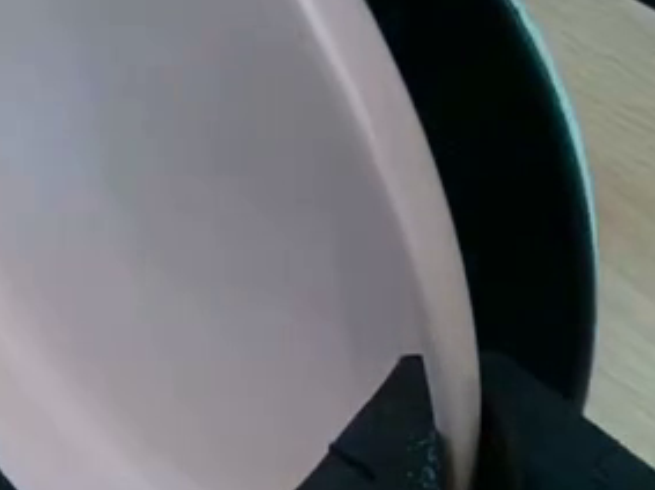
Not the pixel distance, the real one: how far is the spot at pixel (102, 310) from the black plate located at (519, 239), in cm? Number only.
10.8

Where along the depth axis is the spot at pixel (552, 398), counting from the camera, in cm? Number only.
8.6

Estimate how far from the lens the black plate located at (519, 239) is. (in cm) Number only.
12.6

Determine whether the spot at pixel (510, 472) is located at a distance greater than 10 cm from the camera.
No

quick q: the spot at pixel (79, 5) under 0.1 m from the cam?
No

